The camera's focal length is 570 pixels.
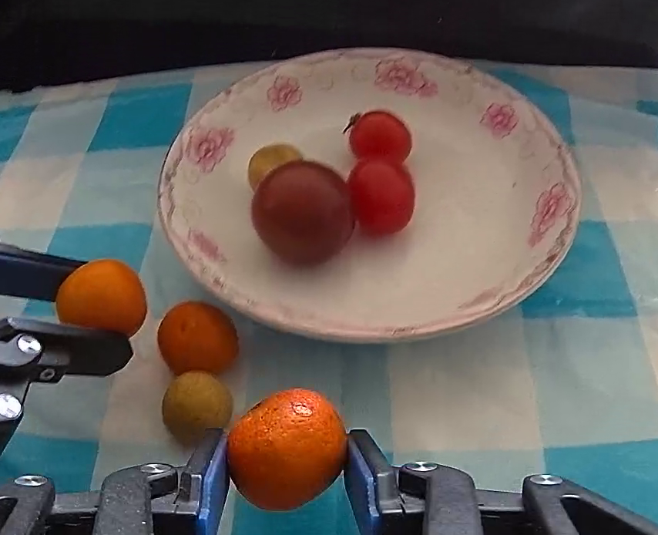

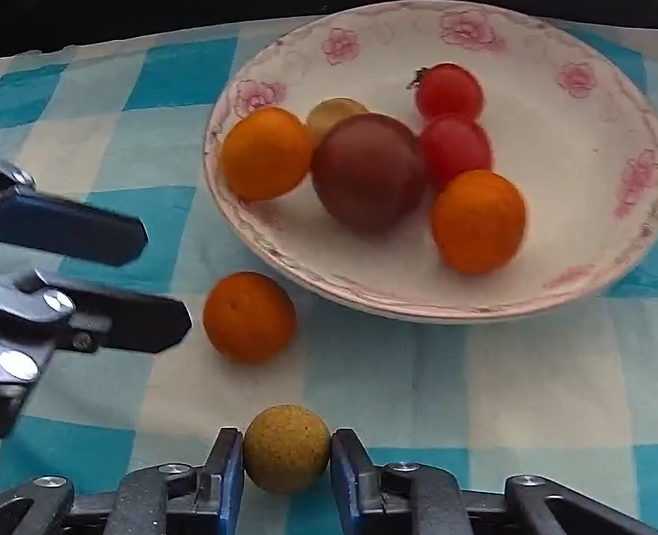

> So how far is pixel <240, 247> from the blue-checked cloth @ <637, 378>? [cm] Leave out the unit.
15.9
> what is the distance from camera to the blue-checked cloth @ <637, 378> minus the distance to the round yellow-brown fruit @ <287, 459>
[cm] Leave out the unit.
4.5
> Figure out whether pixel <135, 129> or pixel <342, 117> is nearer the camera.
pixel <342, 117>
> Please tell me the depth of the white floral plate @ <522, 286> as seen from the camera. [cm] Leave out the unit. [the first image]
19.8
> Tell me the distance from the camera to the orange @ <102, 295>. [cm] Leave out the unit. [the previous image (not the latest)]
18.2
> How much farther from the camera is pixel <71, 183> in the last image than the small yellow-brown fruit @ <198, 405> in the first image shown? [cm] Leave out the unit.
6.8
